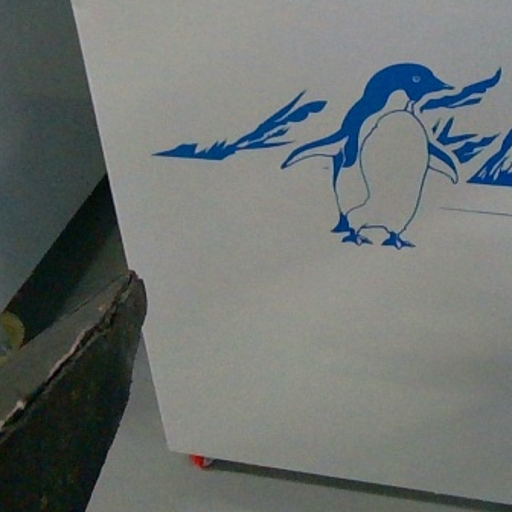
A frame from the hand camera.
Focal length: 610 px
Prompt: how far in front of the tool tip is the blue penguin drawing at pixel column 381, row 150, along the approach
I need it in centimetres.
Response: 21.9

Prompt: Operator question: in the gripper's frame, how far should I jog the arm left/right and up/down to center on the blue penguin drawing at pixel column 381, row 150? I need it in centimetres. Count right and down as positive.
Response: (2.1, 8.9)

